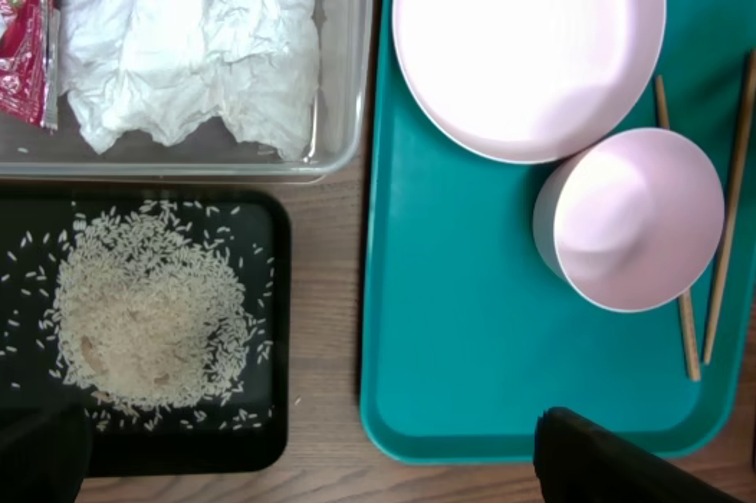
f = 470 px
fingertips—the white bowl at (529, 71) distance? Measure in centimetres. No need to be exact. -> 32 centimetres
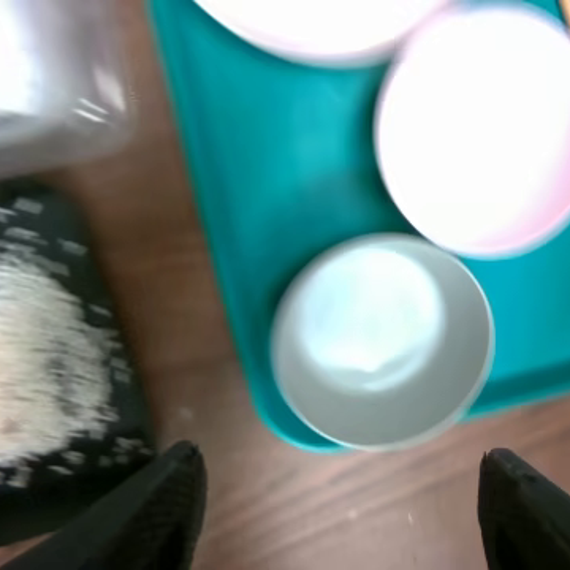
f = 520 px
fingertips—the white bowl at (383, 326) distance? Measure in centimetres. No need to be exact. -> 22 centimetres
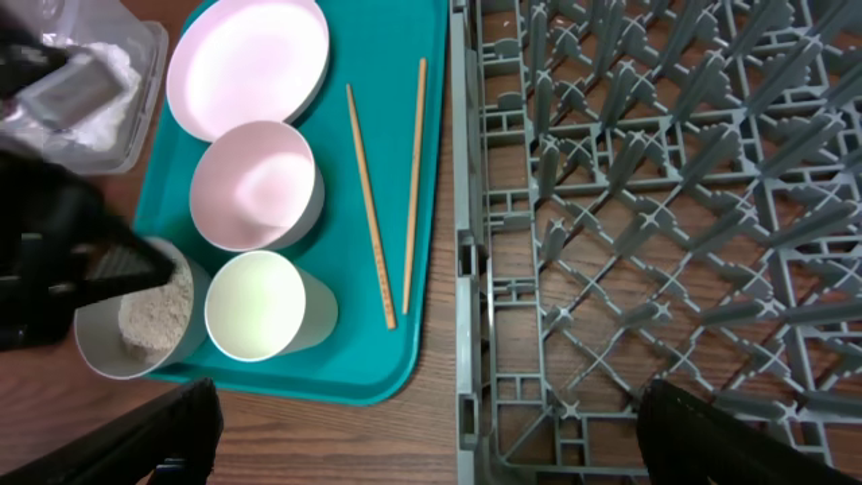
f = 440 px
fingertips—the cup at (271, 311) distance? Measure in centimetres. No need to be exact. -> 25 centimetres
